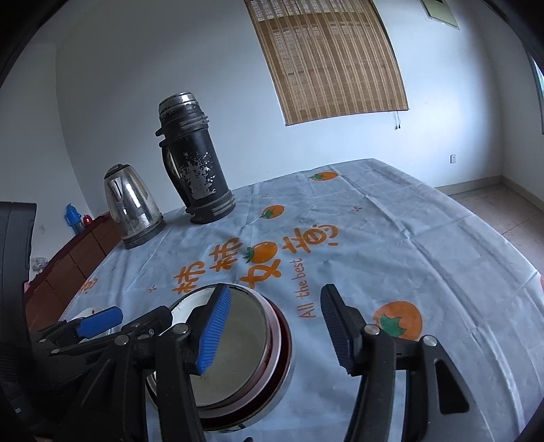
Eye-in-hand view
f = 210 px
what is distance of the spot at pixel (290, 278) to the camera I'd estimate 26.6 centimeters.
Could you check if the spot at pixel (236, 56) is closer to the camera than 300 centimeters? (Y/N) Y
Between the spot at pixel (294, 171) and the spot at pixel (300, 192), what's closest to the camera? The spot at pixel (300, 192) is nearer.
